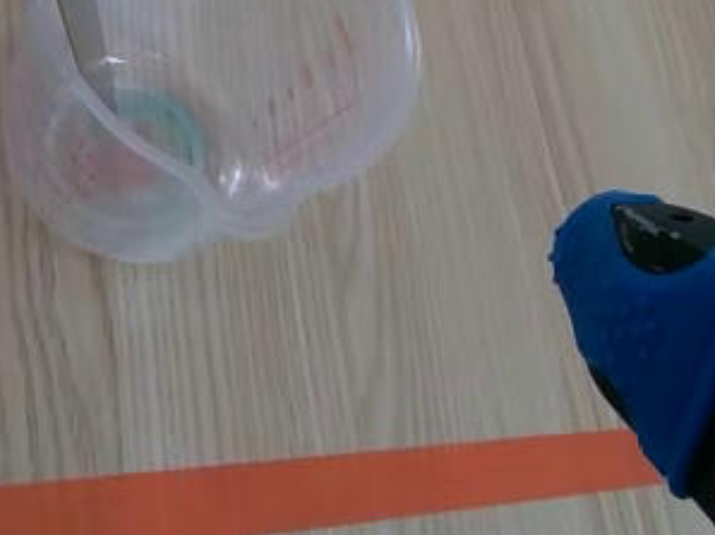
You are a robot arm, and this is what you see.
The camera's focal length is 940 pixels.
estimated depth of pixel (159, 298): 27.0cm
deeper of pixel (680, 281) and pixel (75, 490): pixel (75, 490)
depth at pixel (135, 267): 26.9cm
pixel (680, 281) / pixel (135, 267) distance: 19.8cm
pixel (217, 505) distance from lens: 26.2cm
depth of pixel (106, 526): 24.5cm
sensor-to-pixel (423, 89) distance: 34.4cm
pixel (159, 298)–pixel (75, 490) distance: 5.8cm
